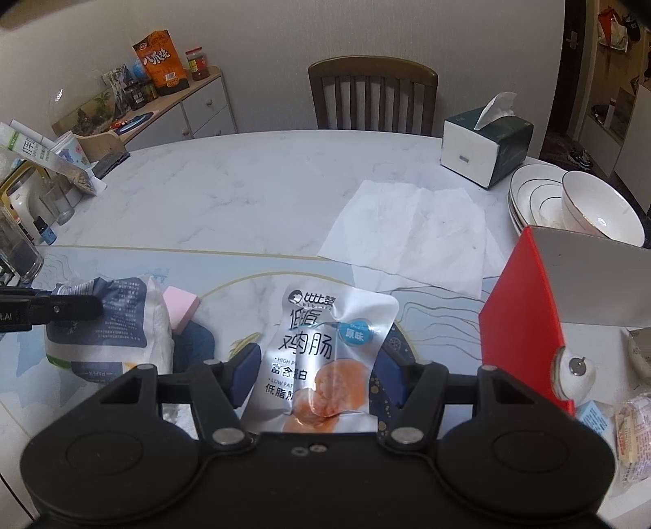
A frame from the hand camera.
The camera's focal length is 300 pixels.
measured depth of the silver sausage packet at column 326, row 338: 14 cm
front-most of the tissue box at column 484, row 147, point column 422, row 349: point column 422, row 349
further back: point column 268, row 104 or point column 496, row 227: point column 268, row 104
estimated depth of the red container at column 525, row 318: 15 cm
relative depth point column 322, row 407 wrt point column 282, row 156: -32 cm
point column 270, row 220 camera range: 35 cm
